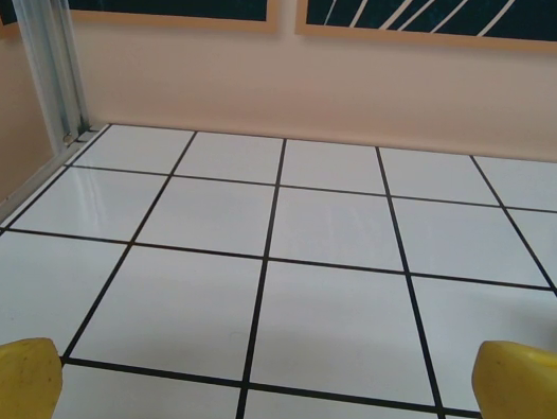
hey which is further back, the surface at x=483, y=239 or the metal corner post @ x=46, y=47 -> The metal corner post @ x=46, y=47
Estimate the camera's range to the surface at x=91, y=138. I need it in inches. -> 17.3 inches
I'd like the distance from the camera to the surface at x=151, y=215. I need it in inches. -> 13.1 inches
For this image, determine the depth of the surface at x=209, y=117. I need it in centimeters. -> 49.7 centimeters
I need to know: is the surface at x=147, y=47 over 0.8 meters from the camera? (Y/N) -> N
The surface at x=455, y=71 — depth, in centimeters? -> 44.7 centimeters
